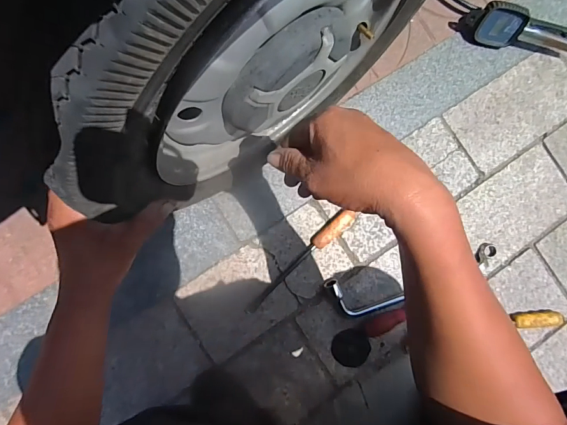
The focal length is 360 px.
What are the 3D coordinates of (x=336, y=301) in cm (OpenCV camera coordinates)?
(9.6, 15.9, 65.2)

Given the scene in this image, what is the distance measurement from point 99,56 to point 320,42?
190 mm

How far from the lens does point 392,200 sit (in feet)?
0.827

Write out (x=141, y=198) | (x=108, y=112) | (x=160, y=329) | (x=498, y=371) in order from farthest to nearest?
(x=160, y=329) > (x=141, y=198) > (x=498, y=371) > (x=108, y=112)

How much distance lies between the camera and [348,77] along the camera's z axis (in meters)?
0.498

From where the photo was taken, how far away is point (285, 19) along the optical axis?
270mm

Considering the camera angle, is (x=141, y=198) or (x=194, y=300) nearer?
(x=141, y=198)

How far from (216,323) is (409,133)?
1.656 feet

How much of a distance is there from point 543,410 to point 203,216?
526mm

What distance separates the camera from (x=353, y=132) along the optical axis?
275 millimetres

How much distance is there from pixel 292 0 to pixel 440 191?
0.177m

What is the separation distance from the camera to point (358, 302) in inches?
26.21

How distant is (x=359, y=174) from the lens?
261 mm

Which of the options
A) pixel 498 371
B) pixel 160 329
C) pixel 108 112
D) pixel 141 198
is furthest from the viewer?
pixel 160 329

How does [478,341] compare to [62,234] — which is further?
[62,234]

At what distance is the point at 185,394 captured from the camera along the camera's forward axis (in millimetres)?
627

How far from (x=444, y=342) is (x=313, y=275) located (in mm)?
381

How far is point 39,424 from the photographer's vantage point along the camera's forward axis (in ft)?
1.089

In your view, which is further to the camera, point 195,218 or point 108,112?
point 195,218

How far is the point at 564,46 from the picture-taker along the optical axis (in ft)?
2.225

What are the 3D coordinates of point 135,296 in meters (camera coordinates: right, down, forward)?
(-0.256, 0.144, 0.640)

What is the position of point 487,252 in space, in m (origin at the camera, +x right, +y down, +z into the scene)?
(0.390, 0.076, 0.678)

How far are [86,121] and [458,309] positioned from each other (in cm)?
27.8
